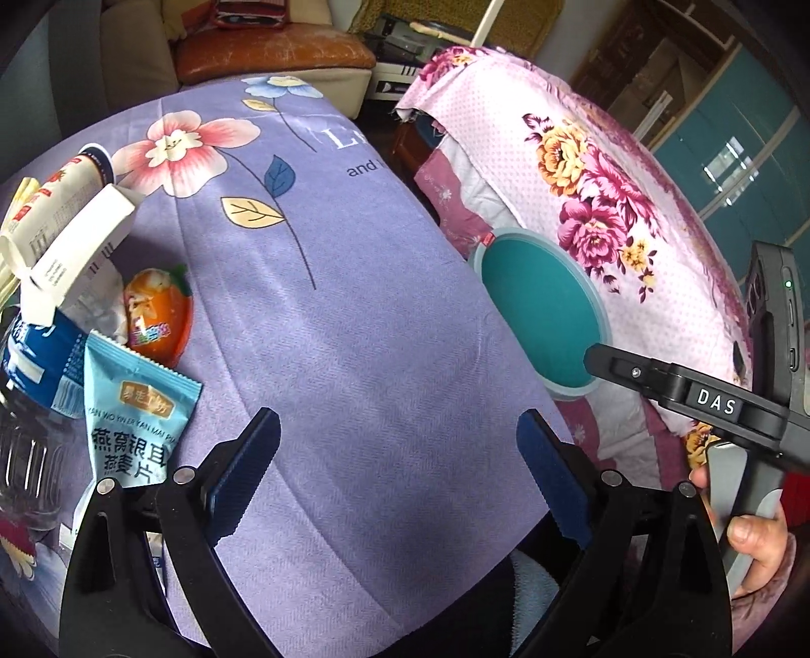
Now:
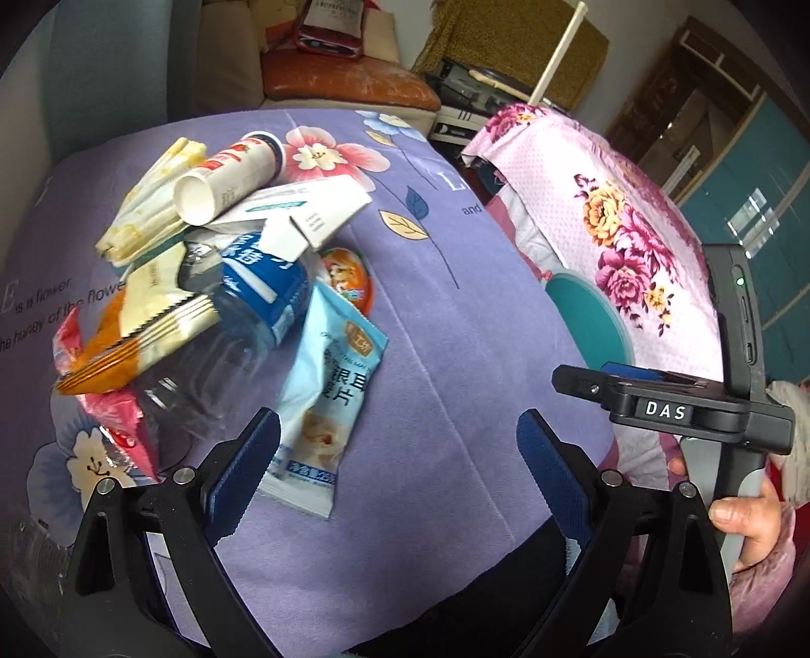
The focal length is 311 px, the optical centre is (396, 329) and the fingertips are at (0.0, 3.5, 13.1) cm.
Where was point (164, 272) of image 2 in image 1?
out of view
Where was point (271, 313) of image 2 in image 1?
[42, 393]
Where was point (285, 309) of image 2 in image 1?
[60, 382]
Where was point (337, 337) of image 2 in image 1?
[109, 410]
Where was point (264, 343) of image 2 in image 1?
[51, 426]
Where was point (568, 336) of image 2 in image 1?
[503, 329]
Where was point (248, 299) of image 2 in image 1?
[20, 382]
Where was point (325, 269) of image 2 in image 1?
[122, 305]
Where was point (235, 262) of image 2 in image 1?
[11, 340]
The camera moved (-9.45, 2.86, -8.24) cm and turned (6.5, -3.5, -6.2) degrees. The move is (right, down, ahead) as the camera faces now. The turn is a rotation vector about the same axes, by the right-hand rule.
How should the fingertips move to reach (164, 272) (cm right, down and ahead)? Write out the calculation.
Same point in image 1: out of view, so can't triangulate
Depth ≈ 13.1 cm
Right of the camera ≈ -12.5 cm
Down from the camera ≈ -3.1 cm
Offset = (right, down, depth) - fingertips = (-12.5, -3.1, 13.1) - (0.0, 3.5, 13.1) = (-12.5, -6.6, 0.0) cm
Between the fingers? no
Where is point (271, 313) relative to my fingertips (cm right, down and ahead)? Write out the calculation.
Same point in image 1: (42, 393)
Lens distortion: too large to triangulate
Depth ≈ 15.7 cm
Right of the camera ≈ -6.7 cm
Down from the camera ≈ -0.8 cm
Offset = (right, down, depth) - fingertips = (-6.7, -0.8, 15.7) - (0.0, 3.5, 13.1) = (-6.7, -4.3, 2.6) cm
Between the fingers? no
